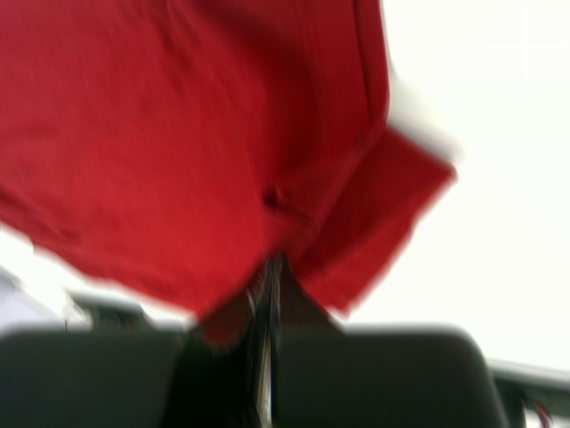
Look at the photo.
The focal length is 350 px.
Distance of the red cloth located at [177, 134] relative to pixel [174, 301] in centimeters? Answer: 25.1 cm
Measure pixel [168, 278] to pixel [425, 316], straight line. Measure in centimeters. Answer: 27.2 cm
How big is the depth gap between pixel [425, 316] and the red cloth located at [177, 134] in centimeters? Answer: 8.3 cm
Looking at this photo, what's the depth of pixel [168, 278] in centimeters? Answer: 39.8 cm
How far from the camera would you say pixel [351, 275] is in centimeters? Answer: 27.2 cm
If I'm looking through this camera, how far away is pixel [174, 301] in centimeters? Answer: 42.2 cm
